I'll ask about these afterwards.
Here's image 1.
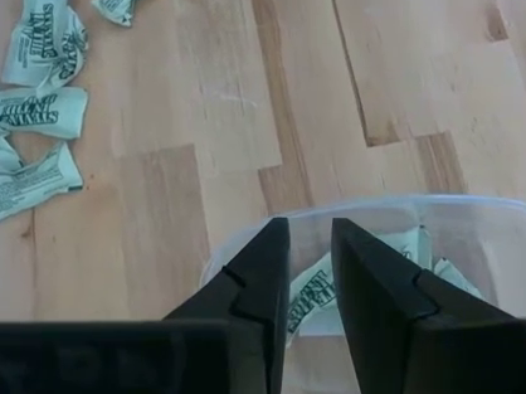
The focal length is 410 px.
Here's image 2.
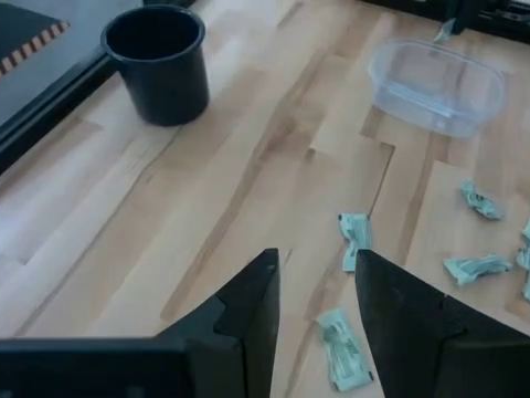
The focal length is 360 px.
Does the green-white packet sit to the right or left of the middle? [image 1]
left
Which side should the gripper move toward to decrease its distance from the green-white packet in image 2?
right
